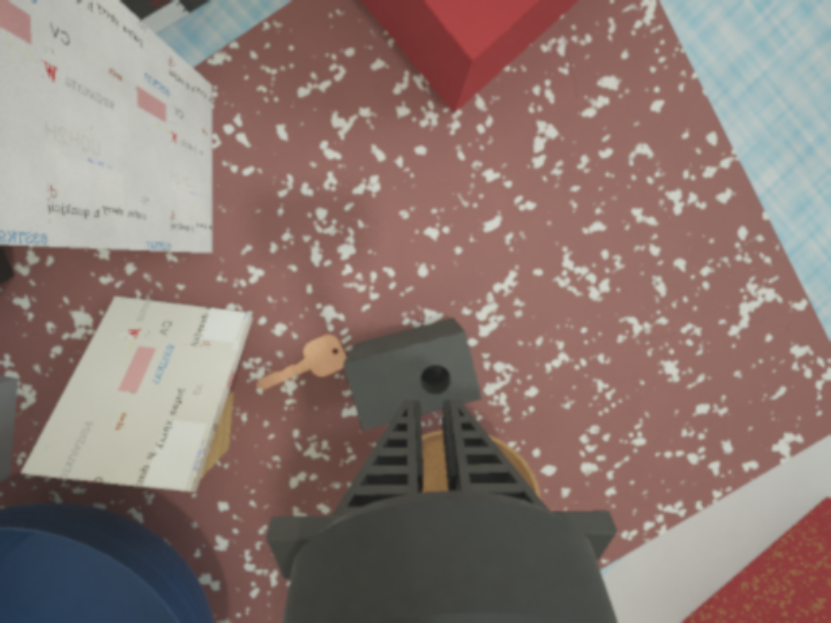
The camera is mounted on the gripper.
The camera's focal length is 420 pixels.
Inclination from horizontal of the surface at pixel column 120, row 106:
90 degrees
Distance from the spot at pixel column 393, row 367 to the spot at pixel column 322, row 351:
0.063 m
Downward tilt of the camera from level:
83 degrees
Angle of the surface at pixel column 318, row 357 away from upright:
90 degrees
